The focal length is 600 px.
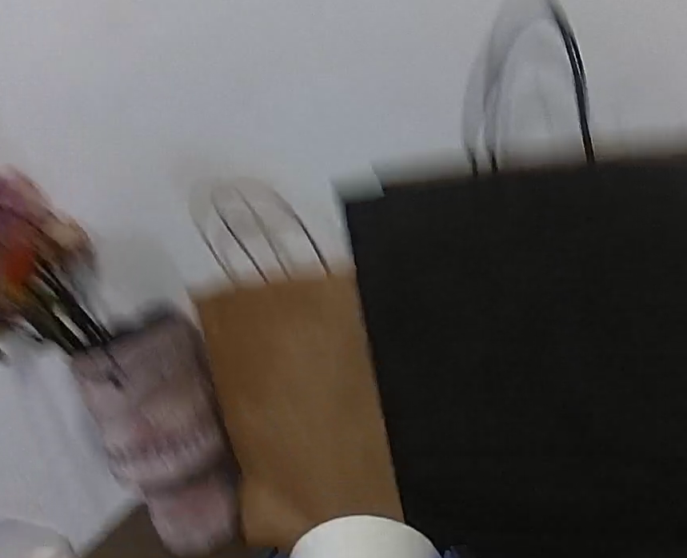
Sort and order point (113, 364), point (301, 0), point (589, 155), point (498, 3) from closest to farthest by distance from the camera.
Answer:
point (589, 155)
point (498, 3)
point (301, 0)
point (113, 364)

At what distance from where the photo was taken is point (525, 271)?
337 millimetres

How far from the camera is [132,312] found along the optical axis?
2.128 feet

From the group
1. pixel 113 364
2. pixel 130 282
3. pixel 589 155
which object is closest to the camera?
pixel 589 155

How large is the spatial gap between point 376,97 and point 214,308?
23.9 cm

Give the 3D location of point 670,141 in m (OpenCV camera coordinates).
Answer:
(0.224, -0.109, 0.367)

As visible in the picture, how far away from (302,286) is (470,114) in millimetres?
186

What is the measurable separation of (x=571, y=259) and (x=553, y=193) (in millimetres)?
39

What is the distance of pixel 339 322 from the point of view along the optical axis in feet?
1.507

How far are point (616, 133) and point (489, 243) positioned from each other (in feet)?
0.467

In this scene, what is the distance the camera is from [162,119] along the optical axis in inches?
21.43

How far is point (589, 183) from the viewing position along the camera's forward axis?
0.306 m

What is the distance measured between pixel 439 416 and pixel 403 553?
0.276 m

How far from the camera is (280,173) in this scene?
0.511m

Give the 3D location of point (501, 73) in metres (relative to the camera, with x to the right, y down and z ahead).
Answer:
(0.110, -0.154, 0.405)

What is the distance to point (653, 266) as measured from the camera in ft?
0.977

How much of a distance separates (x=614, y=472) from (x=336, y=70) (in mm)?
359

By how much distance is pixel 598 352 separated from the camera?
32.6cm

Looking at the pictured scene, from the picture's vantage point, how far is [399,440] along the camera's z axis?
41.2cm

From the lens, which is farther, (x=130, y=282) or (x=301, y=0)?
(x=130, y=282)

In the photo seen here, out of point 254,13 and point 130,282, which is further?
point 130,282

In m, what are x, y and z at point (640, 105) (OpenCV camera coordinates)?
(0.201, -0.132, 0.370)

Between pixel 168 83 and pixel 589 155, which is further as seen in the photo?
pixel 168 83
